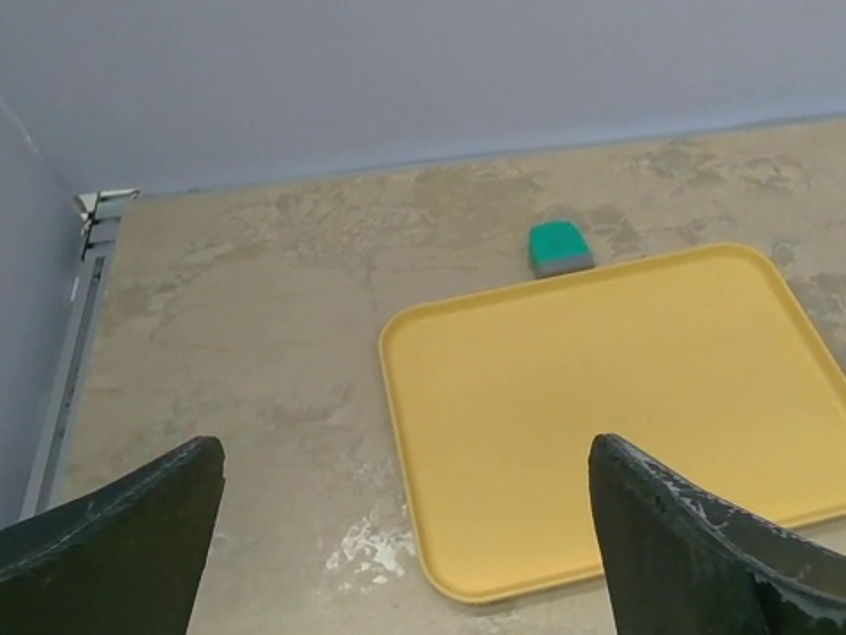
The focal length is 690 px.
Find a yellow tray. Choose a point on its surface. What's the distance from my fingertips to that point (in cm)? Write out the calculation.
Where the fingertips would meet: at (404, 451), depth ~ 14.8 cm
Yellow tray: at (690, 355), depth ~ 49.3 cm
Ahead = object depth - fingertip depth = 49.3 - 14.8 = 34.5 cm
Right of the fingertips ~ 18.6 cm
Down from the fingertips ~ -1.1 cm
Total distance = sqrt(ahead**2 + right**2 + down**2) = sqrt(34.5**2 + 18.6**2 + (-1.1)**2) = 39.2 cm
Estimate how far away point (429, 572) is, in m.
0.414
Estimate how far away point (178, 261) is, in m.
0.582
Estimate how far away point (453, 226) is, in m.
0.584
